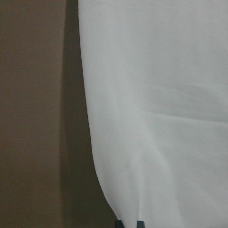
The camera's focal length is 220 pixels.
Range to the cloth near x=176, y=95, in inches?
About 8.6 inches.
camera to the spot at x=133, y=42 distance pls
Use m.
About 0.218 meters.
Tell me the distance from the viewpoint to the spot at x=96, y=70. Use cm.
About 20.1 centimeters.
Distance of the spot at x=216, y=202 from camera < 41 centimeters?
Yes.
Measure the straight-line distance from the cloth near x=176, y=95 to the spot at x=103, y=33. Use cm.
About 9.2 centimeters.
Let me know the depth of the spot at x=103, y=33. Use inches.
About 8.3 inches.
